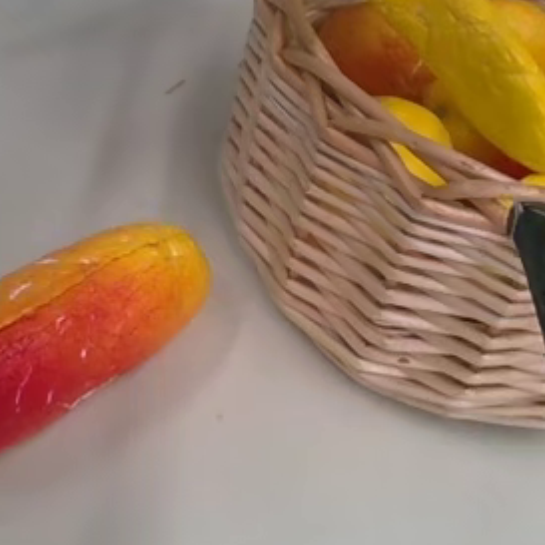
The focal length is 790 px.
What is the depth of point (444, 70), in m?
0.290
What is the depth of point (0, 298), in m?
0.232
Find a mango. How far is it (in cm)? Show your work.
Pixel: (62, 326)
Edge pixels: (12, 273), (91, 391)
Size in pixels = √((91 - 12)² + (391 - 273)²) = 142 px
Real size ≈ 4.2 cm
Distance from the camera = focal length × real size / size in pixels = 790 × 4.2 / 142 = 23.4 cm
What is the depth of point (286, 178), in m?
0.270
